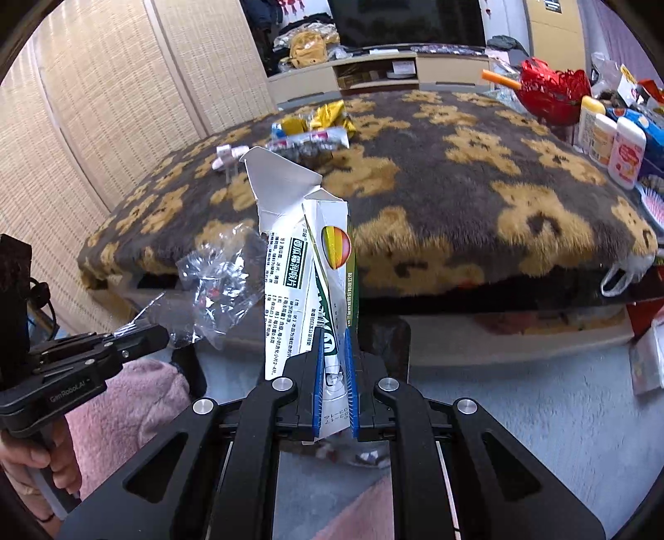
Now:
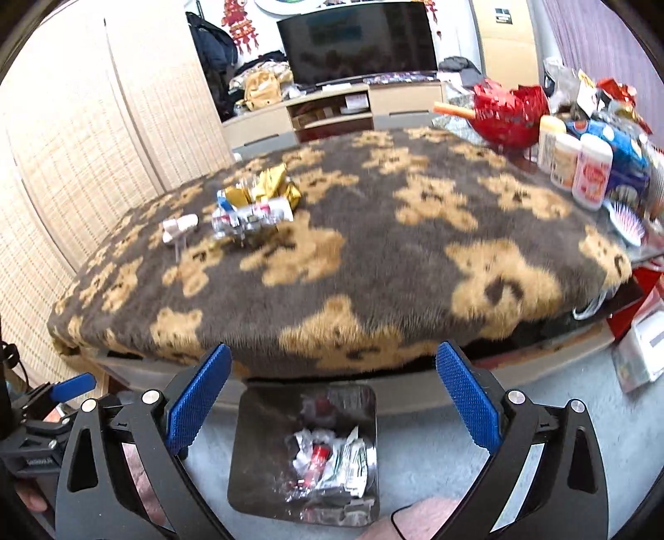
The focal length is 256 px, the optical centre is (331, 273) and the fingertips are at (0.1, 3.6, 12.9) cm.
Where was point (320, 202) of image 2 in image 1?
[373, 139]
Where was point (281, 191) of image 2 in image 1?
[338, 123]
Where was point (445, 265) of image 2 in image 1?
[491, 196]
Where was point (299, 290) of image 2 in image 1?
[355, 203]
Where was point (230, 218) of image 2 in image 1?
[287, 143]
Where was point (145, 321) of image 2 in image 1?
[189, 234]
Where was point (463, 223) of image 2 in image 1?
[507, 168]
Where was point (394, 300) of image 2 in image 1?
[445, 216]
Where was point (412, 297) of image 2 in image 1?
[462, 215]
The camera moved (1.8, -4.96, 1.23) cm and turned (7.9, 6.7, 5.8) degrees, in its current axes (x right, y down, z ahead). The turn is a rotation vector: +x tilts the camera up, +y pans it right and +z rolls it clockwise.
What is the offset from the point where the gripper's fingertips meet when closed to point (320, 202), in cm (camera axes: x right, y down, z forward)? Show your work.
In image 1: (373, 139)
Lens distortion: too large to triangulate
Depth by eye ≈ 33.5 cm
Right of the camera ≈ -1.5 cm
Down from the camera ≈ -9.5 cm
Offset = (right, down, depth) − fingertips = (-1.5, -9.5, 33.5) − (0.1, 3.6, 12.9) = (-1.6, -13.1, 20.6) cm
Between the fingers? no
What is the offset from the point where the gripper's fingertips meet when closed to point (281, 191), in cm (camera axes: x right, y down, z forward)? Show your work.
In image 1: (338, 123)
Lens distortion: too large to triangulate
Depth by eye ≈ 31.1 cm
Right of the camera ≈ -6.3 cm
Down from the camera ≈ -10.4 cm
Offset = (right, down, depth) − fingertips = (-6.3, -10.4, 31.1) − (0.1, 3.6, 12.9) = (-6.4, -14.0, 18.2) cm
Between the fingers? no
